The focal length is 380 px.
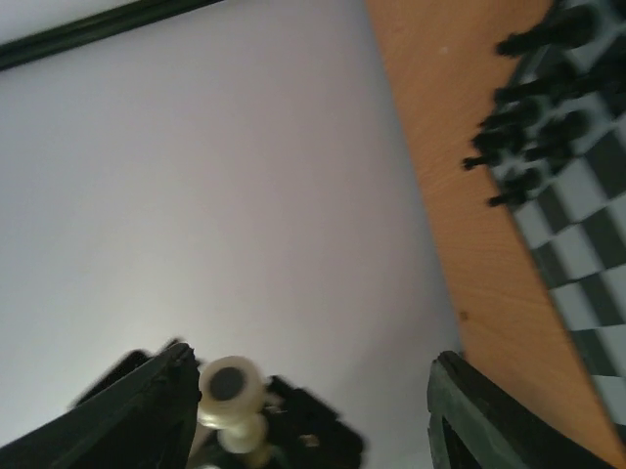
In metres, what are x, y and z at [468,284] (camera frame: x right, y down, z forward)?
(0.209, 0.070, 0.513)

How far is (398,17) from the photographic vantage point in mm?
476

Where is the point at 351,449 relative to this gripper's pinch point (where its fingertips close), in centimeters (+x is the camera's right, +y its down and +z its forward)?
(1.8, 7.4, 9.1)

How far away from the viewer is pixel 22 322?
26.17 inches

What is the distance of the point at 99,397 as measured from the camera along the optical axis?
6.3 cm

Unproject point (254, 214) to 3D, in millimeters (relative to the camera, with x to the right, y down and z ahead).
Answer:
(-100, -32, 666)

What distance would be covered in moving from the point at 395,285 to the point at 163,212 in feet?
1.39

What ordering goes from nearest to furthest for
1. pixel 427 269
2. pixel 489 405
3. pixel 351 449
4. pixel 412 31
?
pixel 489 405
pixel 351 449
pixel 412 31
pixel 427 269

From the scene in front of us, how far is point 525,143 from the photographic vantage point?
0.870 ft

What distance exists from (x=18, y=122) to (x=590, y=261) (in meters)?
0.84

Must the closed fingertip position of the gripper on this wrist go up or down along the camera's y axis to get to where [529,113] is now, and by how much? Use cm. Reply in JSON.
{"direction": "up", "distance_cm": 10.9}

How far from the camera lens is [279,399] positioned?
211 mm

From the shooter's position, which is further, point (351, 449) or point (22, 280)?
point (22, 280)

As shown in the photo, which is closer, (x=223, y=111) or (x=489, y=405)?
(x=489, y=405)

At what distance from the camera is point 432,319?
0.66 meters

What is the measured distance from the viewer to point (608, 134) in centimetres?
19.4

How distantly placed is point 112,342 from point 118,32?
0.54 metres

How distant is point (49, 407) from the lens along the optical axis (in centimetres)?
66.6

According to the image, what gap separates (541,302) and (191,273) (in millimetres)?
530

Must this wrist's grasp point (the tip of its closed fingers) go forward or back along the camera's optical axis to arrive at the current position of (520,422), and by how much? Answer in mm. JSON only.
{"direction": "back", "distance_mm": 36}

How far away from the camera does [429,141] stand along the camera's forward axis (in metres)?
0.49

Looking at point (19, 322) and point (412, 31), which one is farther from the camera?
point (19, 322)

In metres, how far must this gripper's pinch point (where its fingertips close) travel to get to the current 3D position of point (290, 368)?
0.61

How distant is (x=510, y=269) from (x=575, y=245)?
0.460 feet

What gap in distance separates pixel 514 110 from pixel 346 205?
1.381 feet

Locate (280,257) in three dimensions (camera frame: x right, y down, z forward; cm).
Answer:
(-5.6, 4.3, 66.5)

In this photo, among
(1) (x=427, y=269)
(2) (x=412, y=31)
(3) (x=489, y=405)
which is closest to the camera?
(3) (x=489, y=405)
